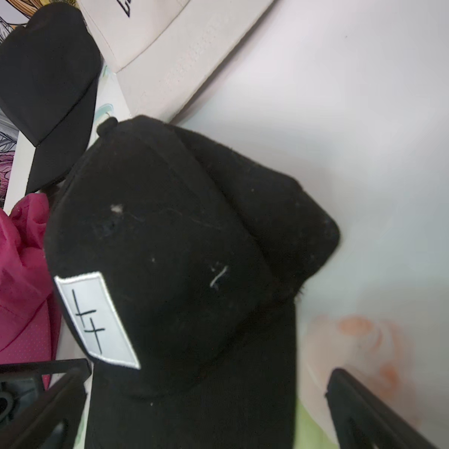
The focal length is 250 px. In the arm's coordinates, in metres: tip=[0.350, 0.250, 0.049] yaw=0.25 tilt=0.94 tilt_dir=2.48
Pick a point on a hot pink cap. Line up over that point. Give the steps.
Hot pink cap: pixel (8, 279)
Spot straight below the gripper: (245, 364)
Gap right in the image ≈ -0.237 m
Gap up in the image ≈ 0.042 m
Image right, in the arm's axes = (cos(yaw), sin(yaw)) = (cos(0.25), sin(0.25)) = (0.969, 0.247)
Image up, in the arm's axes = (-sin(yaw), cos(yaw)) = (-0.247, 0.969)
Move = gap right × image right + gap up × image up = -0.237 × (0.969, 0.247) + 0.042 × (-0.247, 0.969) = (-0.240, -0.018) m
New position = tip + move = (0.350, 0.250) + (-0.240, -0.018) = (0.110, 0.232) m
Distance to move = √((-0.240)² + (-0.018)²) = 0.241 m
Lined up to begin with (within 0.02 m)? 0.241 ≥ 0.02, so no
